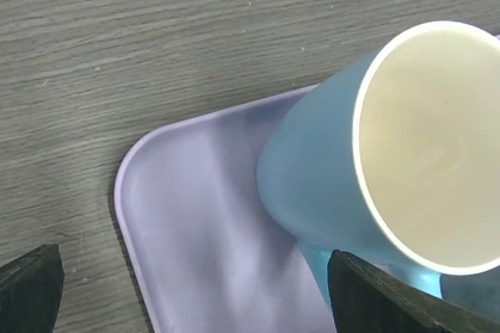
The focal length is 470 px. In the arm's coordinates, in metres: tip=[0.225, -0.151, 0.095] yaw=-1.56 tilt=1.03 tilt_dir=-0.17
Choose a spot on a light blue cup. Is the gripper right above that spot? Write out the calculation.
Light blue cup: pixel (413, 162)
Where the gripper would land: (149, 257)
Gap right in the image ~ 0.110 m
Gap up in the image ~ 0.043 m
Image right, in the arm's axes = (cos(yaw), sin(yaw)) = (cos(-1.56), sin(-1.56)) = (0.011, -1.000)
Image up, in the arm's axes = (-sin(yaw), cos(yaw)) = (1.000, 0.011)
Move = gap right * image right + gap up * image up = 0.110 * (0.011, -1.000) + 0.043 * (1.000, 0.011) = (0.044, -0.110) m
Goal = tip + move = (0.225, -0.151) + (0.044, -0.110) = (0.269, -0.261) m
Distance to move = sqrt(0.044**2 + (-0.110)**2) = 0.118 m
Lined up (within 0.02 m)? 0.118 >= 0.02, so no
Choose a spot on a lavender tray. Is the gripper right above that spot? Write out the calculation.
Lavender tray: pixel (230, 294)
Where the gripper would land: (149, 257)
Gap right in the image ~ 0.042 m
Gap up in the image ~ -0.018 m
Image right, in the arm's axes = (cos(yaw), sin(yaw)) = (cos(-1.56), sin(-1.56)) = (0.011, -1.000)
Image up, in the arm's axes = (-sin(yaw), cos(yaw)) = (1.000, 0.011)
Move = gap right * image right + gap up * image up = 0.042 * (0.011, -1.000) + (-0.018) * (1.000, 0.011) = (-0.018, -0.042) m
Goal = tip + move = (0.225, -0.151) + (-0.018, -0.042) = (0.207, -0.193) m
Distance to move = sqrt((-0.018)**2 + (-0.042)**2) = 0.046 m
Lined up (within 0.02 m)? 0.046 >= 0.02, so no
